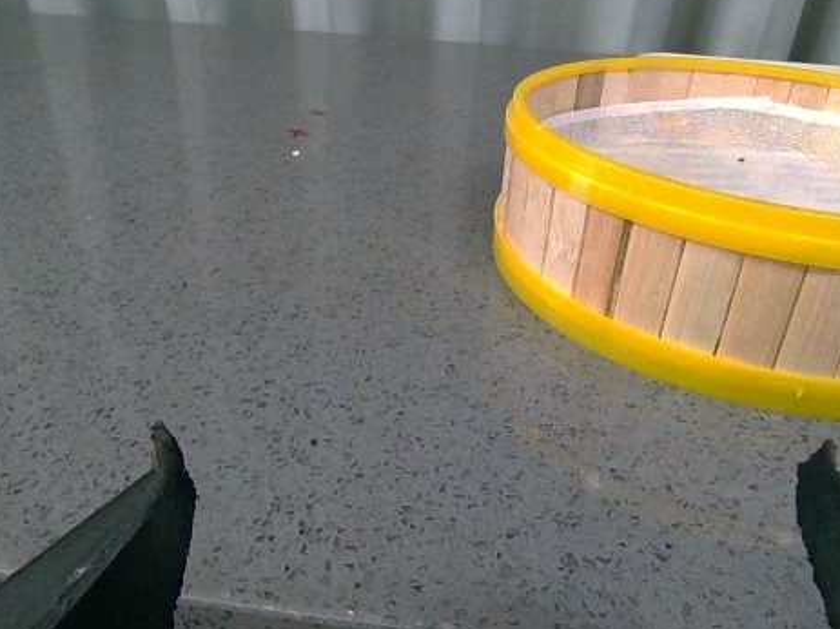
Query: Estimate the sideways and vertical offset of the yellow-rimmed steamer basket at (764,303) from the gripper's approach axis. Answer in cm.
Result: Right 9.4 centimetres, then down 3.2 centimetres
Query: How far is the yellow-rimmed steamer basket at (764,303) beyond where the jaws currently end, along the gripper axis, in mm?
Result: 115 millimetres
